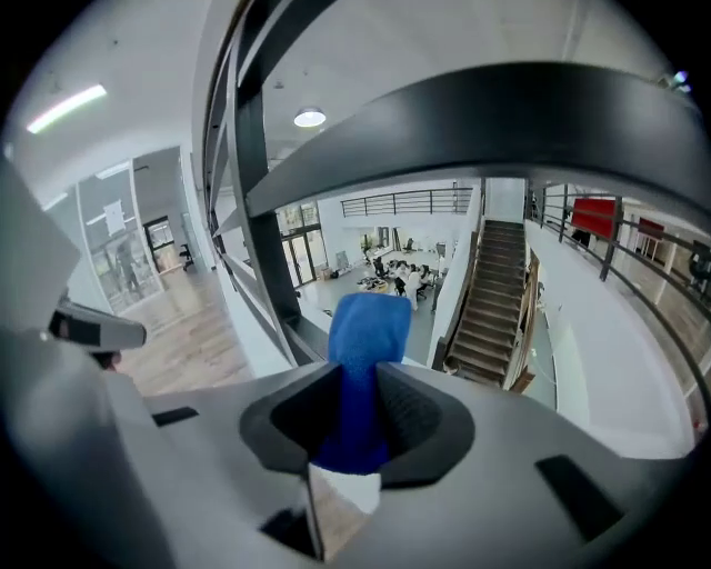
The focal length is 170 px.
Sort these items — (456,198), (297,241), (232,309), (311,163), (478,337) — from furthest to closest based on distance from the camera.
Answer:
(297,241) > (456,198) > (478,337) > (232,309) > (311,163)

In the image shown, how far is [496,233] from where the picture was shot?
385.0cm

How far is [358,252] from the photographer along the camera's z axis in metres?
9.779

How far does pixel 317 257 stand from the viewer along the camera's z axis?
8.162 m

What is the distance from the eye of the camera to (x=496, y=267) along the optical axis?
135.73 inches

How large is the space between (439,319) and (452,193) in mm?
4970

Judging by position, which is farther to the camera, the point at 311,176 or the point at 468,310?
the point at 468,310

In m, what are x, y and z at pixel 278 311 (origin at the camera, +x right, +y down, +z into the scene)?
(-0.119, 0.050, 0.237)

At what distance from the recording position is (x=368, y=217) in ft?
24.330

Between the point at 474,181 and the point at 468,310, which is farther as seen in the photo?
the point at 474,181

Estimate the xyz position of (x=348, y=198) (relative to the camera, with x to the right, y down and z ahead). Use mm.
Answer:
(-449, -3974, 7833)

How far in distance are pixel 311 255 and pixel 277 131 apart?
527.5 centimetres

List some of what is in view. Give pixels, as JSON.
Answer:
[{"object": "cloth", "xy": [367, 329]}]

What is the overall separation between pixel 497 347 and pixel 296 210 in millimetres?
8288

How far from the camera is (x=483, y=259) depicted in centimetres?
372.0

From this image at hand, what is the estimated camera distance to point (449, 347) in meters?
3.125

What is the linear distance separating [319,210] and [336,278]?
338.9 centimetres

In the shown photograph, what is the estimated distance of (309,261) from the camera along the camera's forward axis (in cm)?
786.6
